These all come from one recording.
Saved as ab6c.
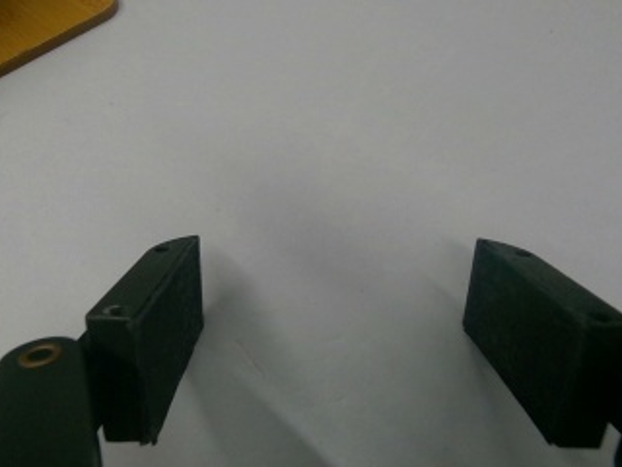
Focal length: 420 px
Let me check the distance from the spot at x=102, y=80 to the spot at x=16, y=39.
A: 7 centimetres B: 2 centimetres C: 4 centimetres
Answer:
C
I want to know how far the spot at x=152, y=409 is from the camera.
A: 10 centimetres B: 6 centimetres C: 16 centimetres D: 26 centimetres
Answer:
B
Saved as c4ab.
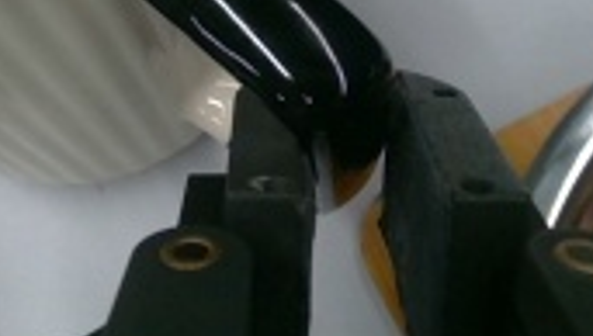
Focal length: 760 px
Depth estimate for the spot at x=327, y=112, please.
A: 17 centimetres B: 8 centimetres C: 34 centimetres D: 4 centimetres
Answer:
B
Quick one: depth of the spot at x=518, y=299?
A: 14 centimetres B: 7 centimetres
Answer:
B
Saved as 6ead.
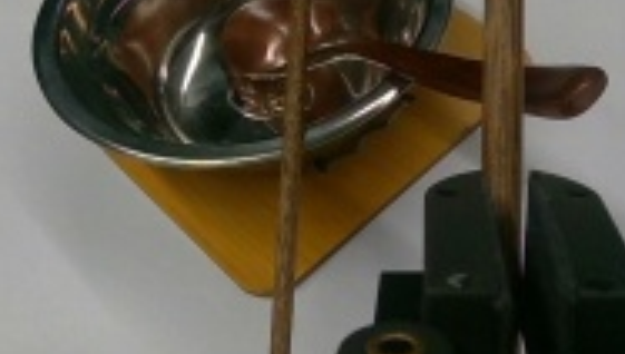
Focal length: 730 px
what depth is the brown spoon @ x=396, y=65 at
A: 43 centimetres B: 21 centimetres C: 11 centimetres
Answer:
B
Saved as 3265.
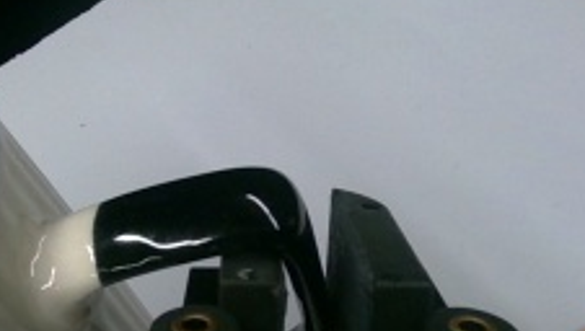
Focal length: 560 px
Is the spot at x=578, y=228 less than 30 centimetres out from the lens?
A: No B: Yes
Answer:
B
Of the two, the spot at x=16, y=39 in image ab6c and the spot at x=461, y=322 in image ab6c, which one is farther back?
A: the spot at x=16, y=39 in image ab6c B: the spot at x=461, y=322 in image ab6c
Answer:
A
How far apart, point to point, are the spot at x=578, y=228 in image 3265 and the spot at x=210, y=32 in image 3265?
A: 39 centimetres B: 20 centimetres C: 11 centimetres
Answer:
B
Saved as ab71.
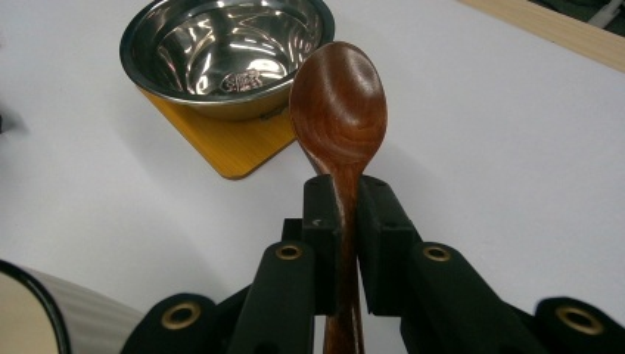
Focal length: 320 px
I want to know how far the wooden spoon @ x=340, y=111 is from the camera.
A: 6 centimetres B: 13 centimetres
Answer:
B
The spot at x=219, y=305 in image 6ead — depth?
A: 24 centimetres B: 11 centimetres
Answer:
A
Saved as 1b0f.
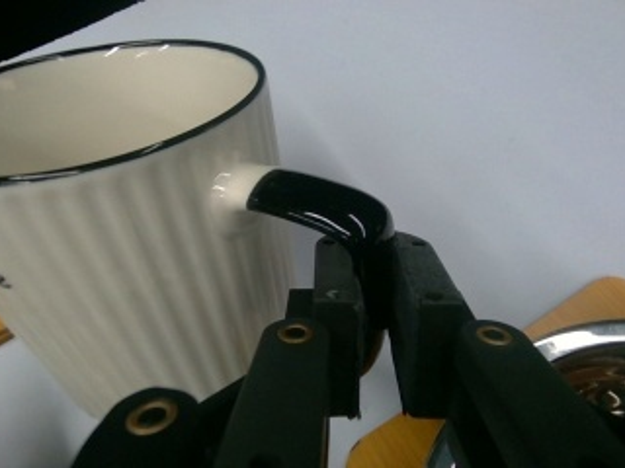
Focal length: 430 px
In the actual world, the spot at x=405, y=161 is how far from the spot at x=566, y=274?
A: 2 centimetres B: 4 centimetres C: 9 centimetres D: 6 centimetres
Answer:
C
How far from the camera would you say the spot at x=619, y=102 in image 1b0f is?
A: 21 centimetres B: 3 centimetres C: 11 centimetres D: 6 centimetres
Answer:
A
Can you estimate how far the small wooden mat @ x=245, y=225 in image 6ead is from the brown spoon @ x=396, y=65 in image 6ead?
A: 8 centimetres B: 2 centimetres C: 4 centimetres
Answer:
A
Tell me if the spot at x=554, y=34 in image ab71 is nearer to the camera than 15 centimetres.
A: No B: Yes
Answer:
A
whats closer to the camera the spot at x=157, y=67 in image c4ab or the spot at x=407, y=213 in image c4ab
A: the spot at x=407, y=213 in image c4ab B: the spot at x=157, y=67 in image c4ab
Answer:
A
